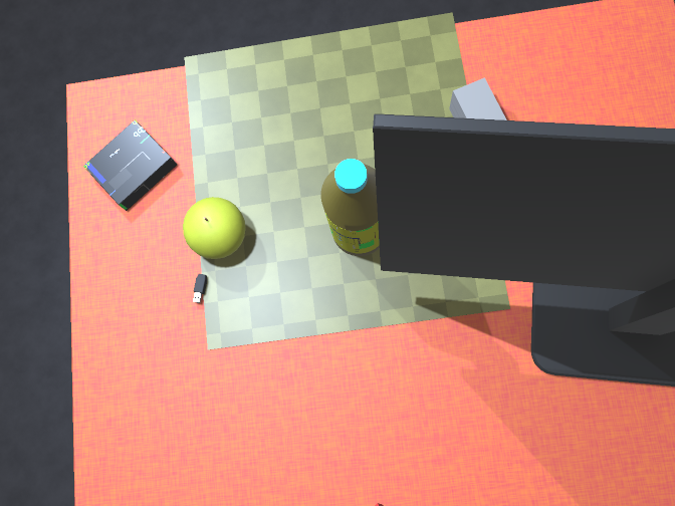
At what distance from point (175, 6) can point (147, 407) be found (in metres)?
1.440

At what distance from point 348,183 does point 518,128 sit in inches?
11.70

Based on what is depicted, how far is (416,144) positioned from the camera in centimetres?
34.3

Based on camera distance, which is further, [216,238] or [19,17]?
[19,17]

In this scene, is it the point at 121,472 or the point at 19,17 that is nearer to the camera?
the point at 121,472

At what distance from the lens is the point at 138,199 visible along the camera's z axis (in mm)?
828

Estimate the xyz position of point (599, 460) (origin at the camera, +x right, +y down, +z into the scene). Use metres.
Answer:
(0.286, 0.227, 0.720)

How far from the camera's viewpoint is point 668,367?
2.385 feet

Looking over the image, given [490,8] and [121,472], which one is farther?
[490,8]

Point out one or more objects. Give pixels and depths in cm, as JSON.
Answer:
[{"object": "monitor", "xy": [590, 233], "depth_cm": 47.2}, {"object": "bottle", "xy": [352, 207], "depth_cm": 64.1}, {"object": "box", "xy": [130, 165], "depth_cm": 81.5}, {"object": "plug", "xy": [200, 287], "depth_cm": 78.6}]

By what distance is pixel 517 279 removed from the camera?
25.51 inches

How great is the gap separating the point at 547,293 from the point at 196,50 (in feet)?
4.584

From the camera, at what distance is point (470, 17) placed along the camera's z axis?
1.790 metres

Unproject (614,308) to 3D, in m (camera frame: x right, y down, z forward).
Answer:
(0.305, 0.062, 0.728)

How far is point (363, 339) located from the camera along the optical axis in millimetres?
769

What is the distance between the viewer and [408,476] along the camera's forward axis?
73.0cm

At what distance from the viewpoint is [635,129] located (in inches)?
12.50

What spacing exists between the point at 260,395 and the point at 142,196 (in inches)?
11.66
